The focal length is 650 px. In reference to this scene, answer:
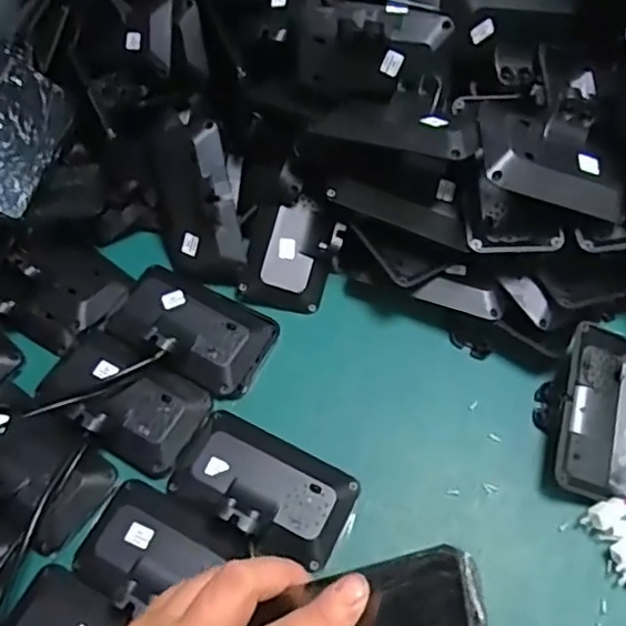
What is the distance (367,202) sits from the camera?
0.62 meters

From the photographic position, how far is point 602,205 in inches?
22.56

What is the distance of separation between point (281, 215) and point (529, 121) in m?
0.26

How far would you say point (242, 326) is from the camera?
644 mm

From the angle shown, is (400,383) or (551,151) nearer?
(551,151)

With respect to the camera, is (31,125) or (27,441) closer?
(27,441)

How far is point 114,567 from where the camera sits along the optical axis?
21.52 inches

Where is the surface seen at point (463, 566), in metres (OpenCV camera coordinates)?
(0.057, 0.096, 0.245)

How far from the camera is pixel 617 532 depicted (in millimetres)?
557

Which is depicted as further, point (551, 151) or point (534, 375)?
point (534, 375)

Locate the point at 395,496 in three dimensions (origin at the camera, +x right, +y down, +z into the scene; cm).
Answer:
(7.6, 16.8, 59.2)

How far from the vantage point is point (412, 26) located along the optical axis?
0.59 meters

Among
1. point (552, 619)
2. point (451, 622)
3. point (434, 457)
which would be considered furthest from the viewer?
point (434, 457)

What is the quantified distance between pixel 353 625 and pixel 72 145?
642 millimetres

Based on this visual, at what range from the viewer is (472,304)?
634mm

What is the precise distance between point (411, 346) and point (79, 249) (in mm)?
377

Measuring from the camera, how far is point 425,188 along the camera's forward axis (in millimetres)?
615

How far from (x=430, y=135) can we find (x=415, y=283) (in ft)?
0.47

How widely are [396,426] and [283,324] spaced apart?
154mm

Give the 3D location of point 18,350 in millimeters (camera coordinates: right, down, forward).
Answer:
(-300, 38, 658)

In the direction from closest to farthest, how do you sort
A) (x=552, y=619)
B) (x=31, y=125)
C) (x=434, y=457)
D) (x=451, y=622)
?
(x=451, y=622), (x=552, y=619), (x=434, y=457), (x=31, y=125)

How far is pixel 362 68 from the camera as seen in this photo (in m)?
0.61

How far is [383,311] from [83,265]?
1.061 ft
